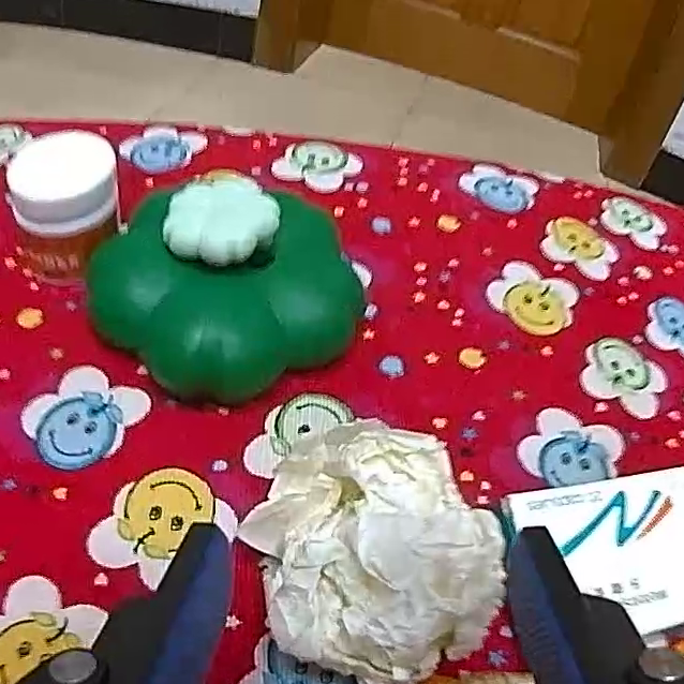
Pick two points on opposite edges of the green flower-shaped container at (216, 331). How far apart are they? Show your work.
Physical span ≈ 9.2 cm
Edge pixels: (89, 295), (362, 298)
Apparent span = √((362 − 89)² + (298 − 295)²) = 273 px
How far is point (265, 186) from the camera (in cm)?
27.6
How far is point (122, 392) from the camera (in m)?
0.199
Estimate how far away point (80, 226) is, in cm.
20.7
